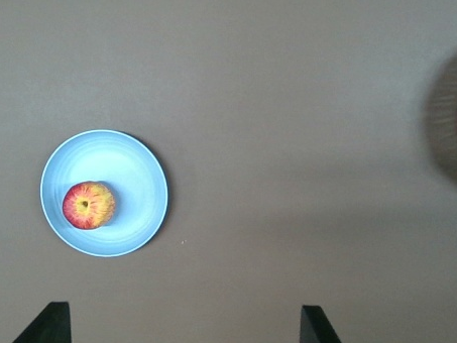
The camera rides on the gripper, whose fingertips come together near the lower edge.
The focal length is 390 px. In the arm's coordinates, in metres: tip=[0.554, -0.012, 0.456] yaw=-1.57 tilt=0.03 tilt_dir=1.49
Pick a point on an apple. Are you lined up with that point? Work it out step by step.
Apple: pixel (90, 203)
Where the gripper would land: (212, 194)
Error right in the image ≈ -0.176 m
Error up in the image ≈ -0.004 m
Image right, in the arm's axes = (cos(yaw), sin(yaw)) = (cos(-1.57), sin(-1.57)) = (0.001, -1.000)
Image up, in the arm's axes = (-sin(yaw), cos(yaw)) = (1.000, 0.001)
Move = error right · image right + error up · image up = -0.176 · (0.001, -1.000) + (-0.004) · (1.000, 0.001) = (-0.004, 0.176) m
Target = tip + move = (0.554, -0.012) + (-0.004, 0.176) = (0.550, 0.164) m
Length of the move = √((-0.004)² + 0.176²) = 0.176 m
Lined up (within 0.02 m)? 0.176 ≥ 0.02, so no
